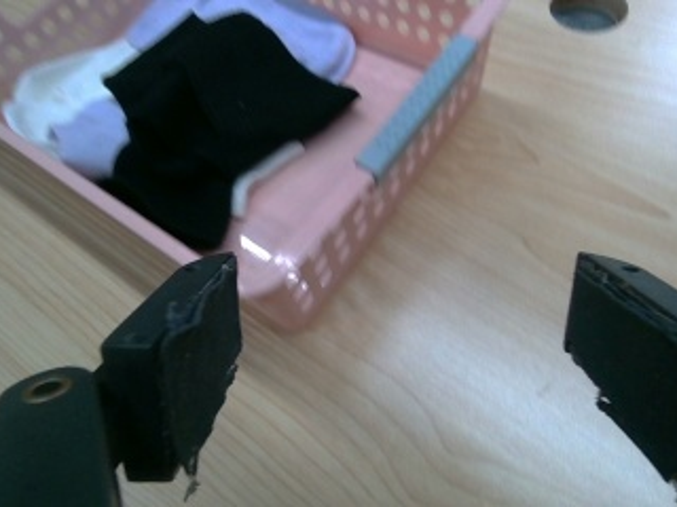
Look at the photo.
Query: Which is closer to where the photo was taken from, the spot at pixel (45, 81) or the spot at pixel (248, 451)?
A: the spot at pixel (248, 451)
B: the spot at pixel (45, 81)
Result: A: the spot at pixel (248, 451)
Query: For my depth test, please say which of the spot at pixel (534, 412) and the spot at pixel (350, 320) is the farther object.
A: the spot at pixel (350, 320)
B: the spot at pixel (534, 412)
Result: A: the spot at pixel (350, 320)
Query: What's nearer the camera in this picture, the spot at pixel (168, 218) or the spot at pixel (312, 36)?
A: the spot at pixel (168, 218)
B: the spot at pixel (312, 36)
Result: A: the spot at pixel (168, 218)
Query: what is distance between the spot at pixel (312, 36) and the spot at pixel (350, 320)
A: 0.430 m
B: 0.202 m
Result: B: 0.202 m
